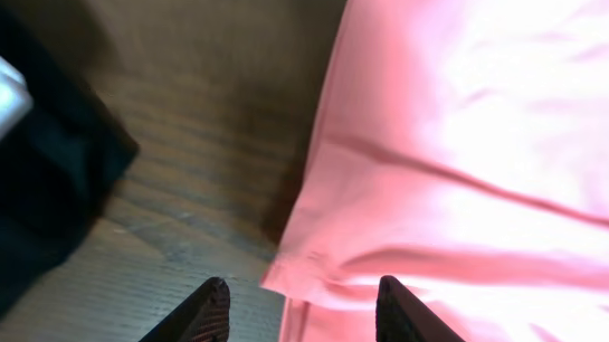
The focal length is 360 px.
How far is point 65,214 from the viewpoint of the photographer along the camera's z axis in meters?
0.145

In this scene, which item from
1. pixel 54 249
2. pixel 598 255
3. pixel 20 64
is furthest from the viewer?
pixel 598 255

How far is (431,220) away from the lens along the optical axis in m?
0.197

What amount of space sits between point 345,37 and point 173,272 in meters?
0.154

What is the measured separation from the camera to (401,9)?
0.206 meters

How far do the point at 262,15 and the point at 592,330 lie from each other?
0.825 ft

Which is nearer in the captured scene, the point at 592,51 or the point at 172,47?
the point at 172,47

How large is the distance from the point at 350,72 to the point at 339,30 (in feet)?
0.080

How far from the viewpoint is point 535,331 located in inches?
7.82

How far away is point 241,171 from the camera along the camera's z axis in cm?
18.7

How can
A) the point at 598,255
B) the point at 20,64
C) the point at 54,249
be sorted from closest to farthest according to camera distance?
the point at 54,249 → the point at 20,64 → the point at 598,255

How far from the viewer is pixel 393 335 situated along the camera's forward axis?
7.9 centimetres

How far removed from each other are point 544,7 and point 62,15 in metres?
0.273

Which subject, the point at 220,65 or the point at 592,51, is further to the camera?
the point at 592,51

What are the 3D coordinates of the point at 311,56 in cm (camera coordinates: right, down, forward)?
(0.4, -6.2, 19.7)

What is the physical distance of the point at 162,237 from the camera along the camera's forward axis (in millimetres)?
180

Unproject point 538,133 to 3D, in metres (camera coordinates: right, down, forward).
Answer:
(0.134, -0.022, 0.209)

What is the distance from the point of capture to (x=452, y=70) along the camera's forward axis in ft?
0.677

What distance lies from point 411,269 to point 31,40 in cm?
22.8

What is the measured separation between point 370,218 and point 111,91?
0.150m

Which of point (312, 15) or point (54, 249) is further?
point (312, 15)

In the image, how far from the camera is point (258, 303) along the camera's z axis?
0.600 ft

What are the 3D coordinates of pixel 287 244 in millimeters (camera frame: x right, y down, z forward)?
(-9, 37, 187)
